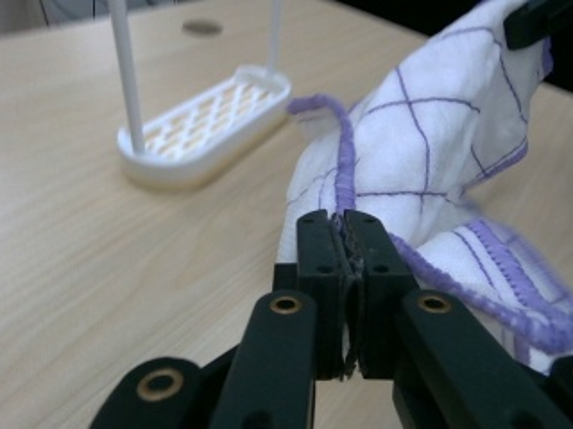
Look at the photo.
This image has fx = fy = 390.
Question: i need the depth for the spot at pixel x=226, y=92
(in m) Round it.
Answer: 0.35 m, roughly.

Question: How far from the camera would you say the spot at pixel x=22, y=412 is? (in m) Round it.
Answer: 0.16 m, roughly.

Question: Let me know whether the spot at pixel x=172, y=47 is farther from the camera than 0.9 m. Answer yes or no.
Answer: No.

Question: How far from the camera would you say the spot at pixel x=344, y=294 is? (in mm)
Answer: 81 mm.

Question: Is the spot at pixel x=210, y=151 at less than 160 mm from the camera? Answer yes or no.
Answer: No.

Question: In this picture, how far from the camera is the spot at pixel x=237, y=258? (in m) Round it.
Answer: Looks like 0.23 m.

